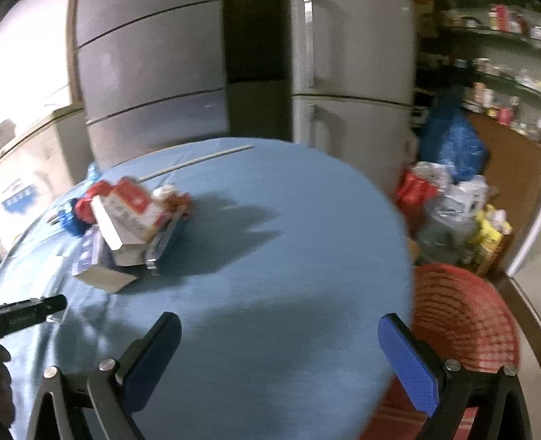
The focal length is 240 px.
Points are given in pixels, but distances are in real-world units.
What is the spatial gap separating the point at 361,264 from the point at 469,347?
0.289m

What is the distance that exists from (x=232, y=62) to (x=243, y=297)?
142.9 centimetres

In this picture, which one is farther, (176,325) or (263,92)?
(263,92)

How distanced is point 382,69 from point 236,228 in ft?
2.844

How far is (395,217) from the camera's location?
325 millimetres

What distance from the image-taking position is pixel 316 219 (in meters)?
0.327

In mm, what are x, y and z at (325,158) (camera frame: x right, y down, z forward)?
(126, -143, 528)

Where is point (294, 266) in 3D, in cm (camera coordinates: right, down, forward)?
(2.6, 5.1, 25.5)

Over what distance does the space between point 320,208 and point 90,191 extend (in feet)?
1.164

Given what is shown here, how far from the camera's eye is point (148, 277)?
248mm

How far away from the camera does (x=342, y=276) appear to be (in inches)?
9.40

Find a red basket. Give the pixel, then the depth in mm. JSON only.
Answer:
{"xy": [462, 320], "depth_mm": 284}

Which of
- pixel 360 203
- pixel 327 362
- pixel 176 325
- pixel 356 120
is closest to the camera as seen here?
pixel 176 325

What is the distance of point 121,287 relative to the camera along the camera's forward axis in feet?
0.765

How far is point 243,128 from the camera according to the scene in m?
1.402

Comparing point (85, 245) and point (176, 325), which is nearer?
point (176, 325)

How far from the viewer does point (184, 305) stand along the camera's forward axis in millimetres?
215

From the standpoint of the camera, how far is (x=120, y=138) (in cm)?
73.5
